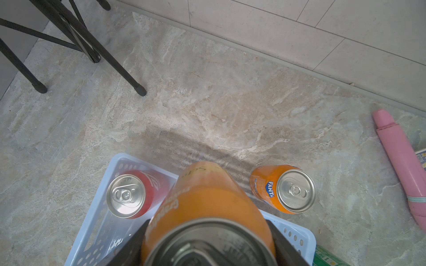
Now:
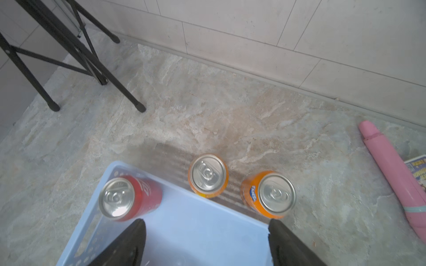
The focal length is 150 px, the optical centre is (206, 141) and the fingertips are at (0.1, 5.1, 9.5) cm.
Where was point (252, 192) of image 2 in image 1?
[269, 188]
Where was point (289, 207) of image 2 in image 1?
[307, 204]
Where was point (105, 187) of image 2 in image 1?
[111, 184]
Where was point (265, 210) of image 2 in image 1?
[283, 207]
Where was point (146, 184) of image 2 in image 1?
[156, 179]
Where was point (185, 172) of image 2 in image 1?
[192, 161]
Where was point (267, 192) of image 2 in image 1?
[286, 188]
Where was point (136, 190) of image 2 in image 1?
[146, 187]
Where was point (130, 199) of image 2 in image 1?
[140, 197]
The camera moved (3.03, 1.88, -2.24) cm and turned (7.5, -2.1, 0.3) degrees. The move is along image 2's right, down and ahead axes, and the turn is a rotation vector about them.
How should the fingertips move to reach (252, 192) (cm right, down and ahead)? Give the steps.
Match in image 1: (269, 188)
Lens distortion: small
Corrected for the turn = (269, 188) rotated by (-7.5, 2.1, -0.3) degrees = (279, 211)
Disparity in x = 279 − 252 = 27 px
Pixels from centre = 279 − 206 = 73 px
Depth = (focal length × move right − pixels from centre × move ahead) ÷ disparity = (150 × 3.03 − 73 × (-2.24)) ÷ 27 = (454.5 − (-163.52)) ÷ 27 = 618.02 ÷ 27 = 22.9 cm
Right of the camera ≈ 7.0 cm
Down from the camera ≈ 7.4 cm
Offset = (right, down, depth) − fingertips = (7.0, 7.4, 22.9) − (0.1, 5.1, 9.5) = (6.9, 2.3, 13.4) cm
Between the fingers? no
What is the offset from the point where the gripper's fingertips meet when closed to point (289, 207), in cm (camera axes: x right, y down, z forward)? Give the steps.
Match in image 1: (307, 204)
Lens distortion: small
Corrected for the turn = (307, 204) rotated by (-7.5, 2.1, -0.3) degrees = (323, 230)
Disparity in x = 323 − 289 = 34 px
Pixels from centre = 323 − 206 = 117 px
Depth = (focal length × move right − pixels from centre × move ahead) ÷ disparity = (150 × 3.03 − 117 × (-2.24)) ÷ 34 = (454.5 − (-262.08)) ÷ 34 = 716.58 ÷ 34 = 21.1 cm
Right of the camera ≈ 11.7 cm
Down from the camera ≈ 8.8 cm
Offset = (right, down, depth) − fingertips = (11.7, 8.8, 21.1) − (0.1, 5.1, 9.5) = (11.6, 3.7, 11.6) cm
Between the fingers? no
